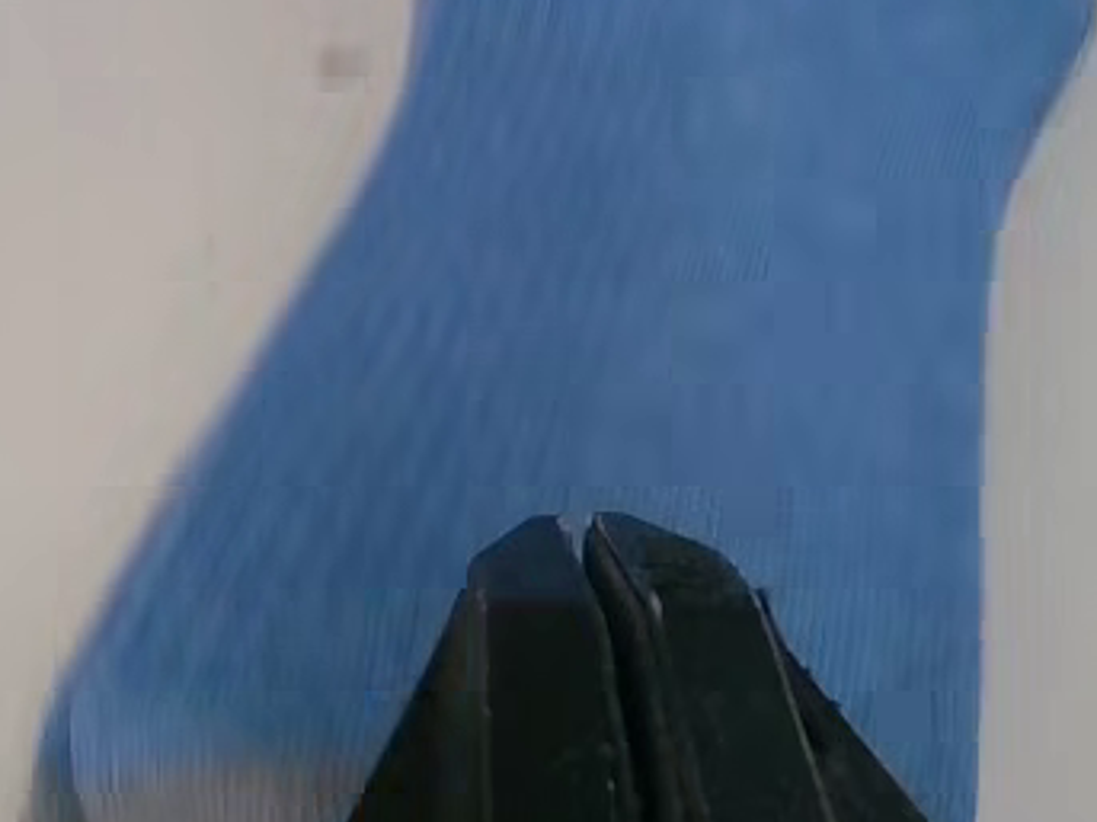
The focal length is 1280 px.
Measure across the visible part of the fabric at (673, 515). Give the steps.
Actual size ≈ 8.5 cm
Edge pixels: (268, 349), (978, 640)
Size in the image = √((978 - 268)² + (640 - 349)²) = 767 px
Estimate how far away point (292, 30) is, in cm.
18.9
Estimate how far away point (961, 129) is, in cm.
17.3
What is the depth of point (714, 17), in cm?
18.2
